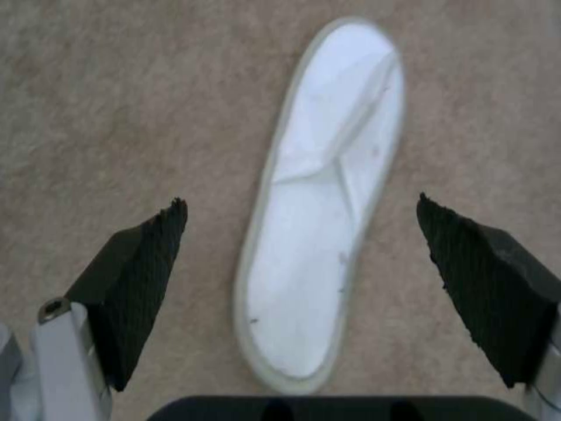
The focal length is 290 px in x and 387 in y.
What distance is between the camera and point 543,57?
1.568 feet

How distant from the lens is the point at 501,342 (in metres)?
0.084

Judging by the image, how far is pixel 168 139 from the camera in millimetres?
211

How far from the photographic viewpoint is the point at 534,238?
356mm

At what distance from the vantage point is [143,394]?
6.76 inches

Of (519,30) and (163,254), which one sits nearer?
(163,254)

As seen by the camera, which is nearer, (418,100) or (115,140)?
(115,140)

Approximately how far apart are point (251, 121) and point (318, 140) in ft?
0.189

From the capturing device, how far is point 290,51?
10.81 inches

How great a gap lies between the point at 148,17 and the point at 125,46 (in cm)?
2.9

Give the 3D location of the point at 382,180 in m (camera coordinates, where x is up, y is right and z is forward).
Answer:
(0.021, 0.098, 0.277)

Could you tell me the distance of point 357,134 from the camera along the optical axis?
25.4 cm

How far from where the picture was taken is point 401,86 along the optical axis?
0.295 metres

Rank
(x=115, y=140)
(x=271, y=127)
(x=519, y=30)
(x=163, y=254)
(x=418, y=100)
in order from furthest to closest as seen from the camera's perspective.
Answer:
1. (x=519, y=30)
2. (x=418, y=100)
3. (x=271, y=127)
4. (x=115, y=140)
5. (x=163, y=254)

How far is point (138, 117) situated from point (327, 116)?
0.148 metres

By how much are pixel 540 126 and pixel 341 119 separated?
37.9 centimetres

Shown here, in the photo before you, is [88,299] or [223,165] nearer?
[88,299]

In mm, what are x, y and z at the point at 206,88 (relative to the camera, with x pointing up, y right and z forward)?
(74, -61, 232)

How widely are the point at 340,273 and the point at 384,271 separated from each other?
0.154ft

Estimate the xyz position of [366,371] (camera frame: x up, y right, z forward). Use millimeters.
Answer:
(-97, 68, 229)

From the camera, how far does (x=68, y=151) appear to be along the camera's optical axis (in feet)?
0.607

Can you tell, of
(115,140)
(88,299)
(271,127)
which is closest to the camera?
(88,299)

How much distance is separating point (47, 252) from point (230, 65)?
6.56 inches
